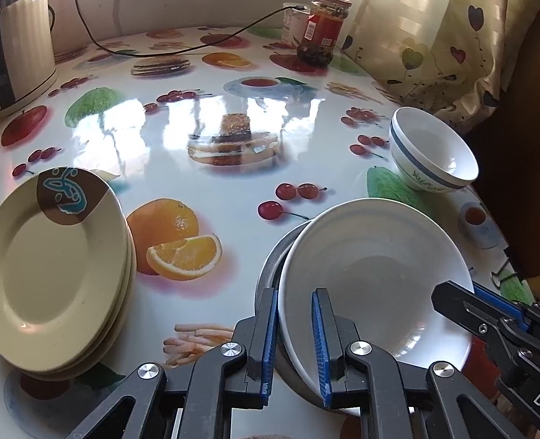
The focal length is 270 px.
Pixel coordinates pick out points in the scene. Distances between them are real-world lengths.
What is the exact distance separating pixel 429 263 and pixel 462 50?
26.59 inches

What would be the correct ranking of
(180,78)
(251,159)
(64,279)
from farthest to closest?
(180,78)
(251,159)
(64,279)

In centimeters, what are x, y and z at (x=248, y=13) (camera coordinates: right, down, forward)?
(-6.0, -46.8, 48.4)

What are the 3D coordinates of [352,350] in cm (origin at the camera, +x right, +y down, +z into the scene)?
(2.5, 4.1, 7.4)

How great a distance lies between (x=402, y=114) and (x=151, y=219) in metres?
0.267

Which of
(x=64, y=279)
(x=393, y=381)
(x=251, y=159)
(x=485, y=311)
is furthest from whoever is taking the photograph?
(x=251, y=159)

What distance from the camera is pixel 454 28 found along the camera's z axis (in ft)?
1.374

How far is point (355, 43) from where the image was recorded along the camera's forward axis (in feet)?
1.655

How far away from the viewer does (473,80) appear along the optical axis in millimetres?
461

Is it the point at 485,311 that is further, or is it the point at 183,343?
the point at 183,343

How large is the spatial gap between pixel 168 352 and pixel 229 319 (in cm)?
4.6

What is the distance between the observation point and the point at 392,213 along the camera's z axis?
13.8cm

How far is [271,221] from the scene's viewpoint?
0.215m

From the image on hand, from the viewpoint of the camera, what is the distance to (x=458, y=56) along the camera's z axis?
0.467 metres

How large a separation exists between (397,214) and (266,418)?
145 mm

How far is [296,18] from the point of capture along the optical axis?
1.306 feet

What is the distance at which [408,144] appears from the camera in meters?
0.217

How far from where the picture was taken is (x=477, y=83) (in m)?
0.441

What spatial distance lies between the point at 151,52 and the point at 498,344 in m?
0.550

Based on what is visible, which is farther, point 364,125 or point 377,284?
point 364,125

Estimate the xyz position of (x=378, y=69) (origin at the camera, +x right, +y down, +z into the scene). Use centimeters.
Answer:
(23.9, -34.7, 51.1)

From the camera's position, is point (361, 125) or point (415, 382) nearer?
point (415, 382)

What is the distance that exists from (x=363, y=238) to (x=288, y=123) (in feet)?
0.645
